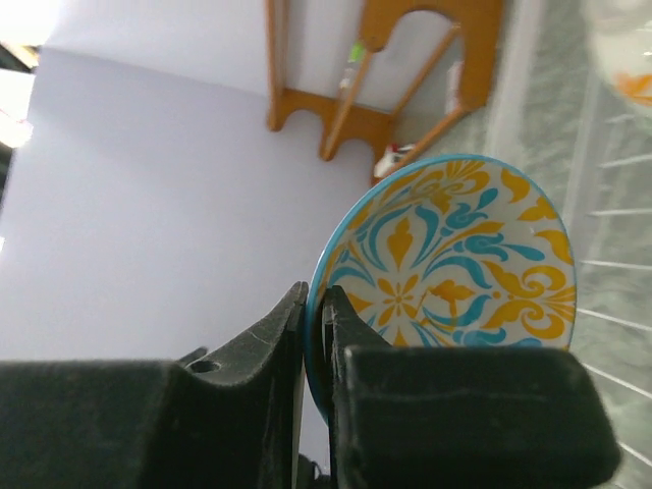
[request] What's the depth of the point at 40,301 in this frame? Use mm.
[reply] 871 mm
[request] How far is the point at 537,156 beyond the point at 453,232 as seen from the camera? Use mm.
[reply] 191 mm
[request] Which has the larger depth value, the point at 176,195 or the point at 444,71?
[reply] the point at 176,195
